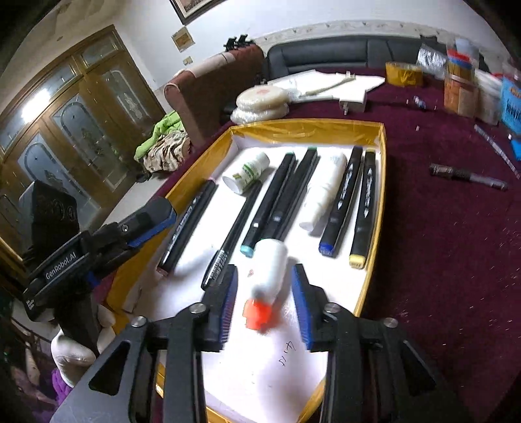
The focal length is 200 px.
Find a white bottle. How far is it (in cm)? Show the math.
Pixel: (322, 187)
Edges: (308, 183), (335, 195)
Apparent size = √((335 − 308)² + (195 − 183)²) = 30 px
Actual size ≈ 2.7 cm
Depth = focal length × actual size ÷ apparent size = 200 × 2.7 ÷ 30 = 18.0 cm
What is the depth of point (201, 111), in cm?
112.9
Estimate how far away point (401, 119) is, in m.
0.235
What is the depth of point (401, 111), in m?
0.250
